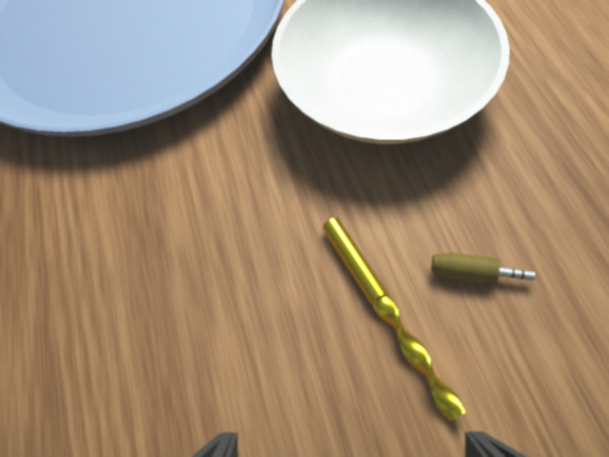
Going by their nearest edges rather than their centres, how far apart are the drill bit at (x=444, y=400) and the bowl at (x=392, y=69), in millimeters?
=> 33 mm
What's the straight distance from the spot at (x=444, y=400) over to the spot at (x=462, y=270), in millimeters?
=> 47 mm
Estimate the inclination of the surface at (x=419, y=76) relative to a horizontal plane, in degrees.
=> 0°
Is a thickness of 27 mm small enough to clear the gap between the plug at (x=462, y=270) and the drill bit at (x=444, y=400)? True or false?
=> false
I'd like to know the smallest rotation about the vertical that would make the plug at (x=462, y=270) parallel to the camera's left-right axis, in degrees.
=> 10°
